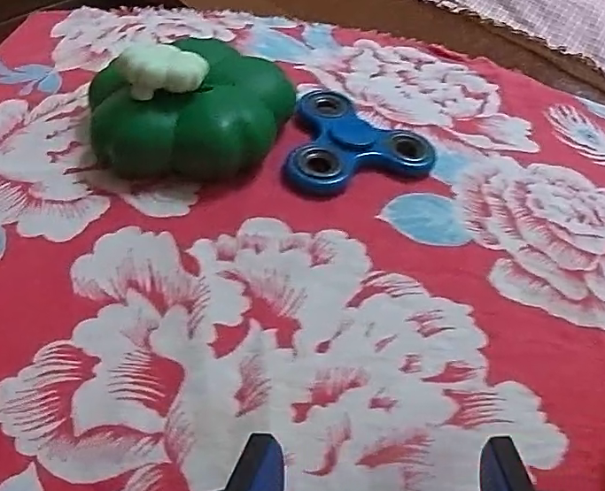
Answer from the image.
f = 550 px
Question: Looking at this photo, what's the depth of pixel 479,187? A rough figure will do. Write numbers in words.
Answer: Two hundred forty-seven millimetres.

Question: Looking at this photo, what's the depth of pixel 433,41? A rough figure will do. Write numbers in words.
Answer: Seven hundred fifty-seven millimetres.

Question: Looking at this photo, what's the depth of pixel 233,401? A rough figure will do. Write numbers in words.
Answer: One hundred fifty-nine millimetres.

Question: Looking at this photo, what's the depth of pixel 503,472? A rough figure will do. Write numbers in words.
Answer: Ninety-five millimetres.

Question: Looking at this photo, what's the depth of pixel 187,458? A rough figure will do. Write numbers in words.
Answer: One hundred forty-five millimetres.

